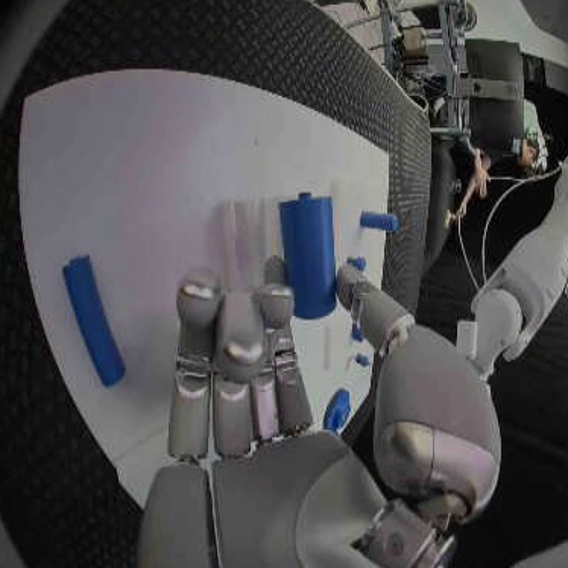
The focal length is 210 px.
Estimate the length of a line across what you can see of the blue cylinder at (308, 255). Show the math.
Physical size ≈ 3.0 cm
Opposite edges: (285, 257), (333, 254)
Size in the image = √((333 - 285)² + (257 - 254)²) = 48 px
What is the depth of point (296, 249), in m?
0.121
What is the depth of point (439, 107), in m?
1.182
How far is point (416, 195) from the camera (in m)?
0.437
